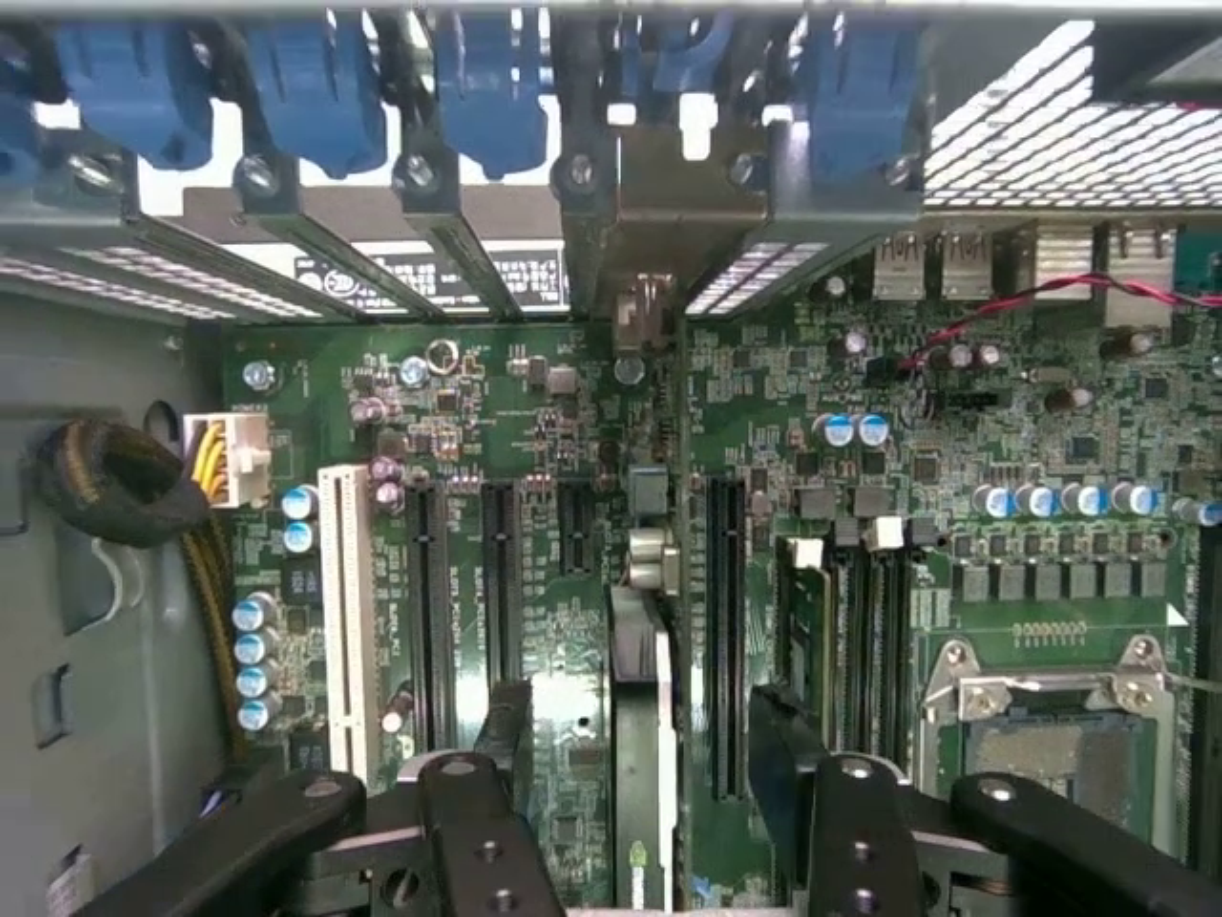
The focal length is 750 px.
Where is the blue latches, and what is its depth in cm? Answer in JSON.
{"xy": [306, 96], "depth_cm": 8.1}
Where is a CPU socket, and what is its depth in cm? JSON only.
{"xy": [1041, 698], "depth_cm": 21.4}
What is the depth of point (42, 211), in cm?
9.4
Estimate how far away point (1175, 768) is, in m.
0.218
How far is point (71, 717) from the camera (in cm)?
15.2
